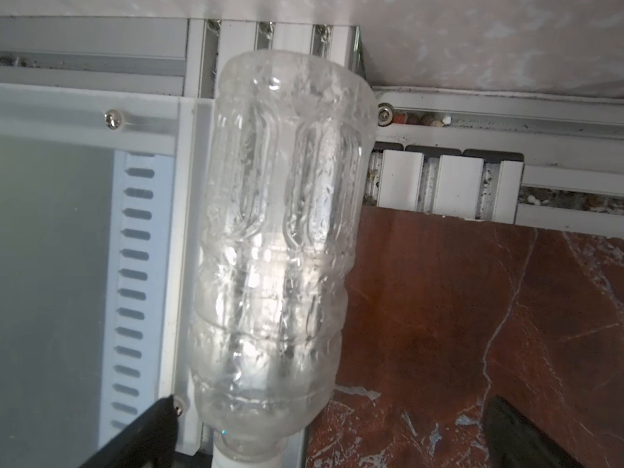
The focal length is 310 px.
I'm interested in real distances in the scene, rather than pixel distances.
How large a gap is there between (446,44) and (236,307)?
14.9cm

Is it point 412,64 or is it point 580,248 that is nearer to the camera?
point 580,248

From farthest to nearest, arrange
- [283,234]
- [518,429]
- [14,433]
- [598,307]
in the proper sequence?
[14,433], [598,307], [283,234], [518,429]

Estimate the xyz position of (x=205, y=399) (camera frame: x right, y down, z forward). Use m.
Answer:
(-0.038, 0.056, 0.111)

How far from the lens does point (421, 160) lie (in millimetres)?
159

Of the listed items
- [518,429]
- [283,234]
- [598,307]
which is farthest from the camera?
[598,307]

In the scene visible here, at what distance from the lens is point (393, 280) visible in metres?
0.151

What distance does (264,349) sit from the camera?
4.17 inches

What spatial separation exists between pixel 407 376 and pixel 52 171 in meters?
0.235

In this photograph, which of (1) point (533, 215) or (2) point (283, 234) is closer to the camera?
(2) point (283, 234)

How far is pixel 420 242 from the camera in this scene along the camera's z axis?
14.7 cm

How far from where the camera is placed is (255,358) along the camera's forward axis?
106 mm

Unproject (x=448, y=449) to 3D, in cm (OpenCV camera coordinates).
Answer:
(6.9, 10.1, 14.7)

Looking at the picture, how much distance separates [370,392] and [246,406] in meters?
0.075

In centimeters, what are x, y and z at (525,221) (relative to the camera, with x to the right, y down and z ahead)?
(10.8, -0.6, 14.9)

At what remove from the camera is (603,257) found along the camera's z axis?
128 mm

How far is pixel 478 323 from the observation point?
14.2 cm

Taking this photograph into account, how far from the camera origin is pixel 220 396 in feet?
0.355

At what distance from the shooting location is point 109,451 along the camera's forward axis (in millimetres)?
74

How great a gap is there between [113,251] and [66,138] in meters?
0.069

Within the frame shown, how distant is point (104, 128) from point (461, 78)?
206 mm

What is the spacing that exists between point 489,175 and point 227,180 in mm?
127

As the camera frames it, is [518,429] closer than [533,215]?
Yes
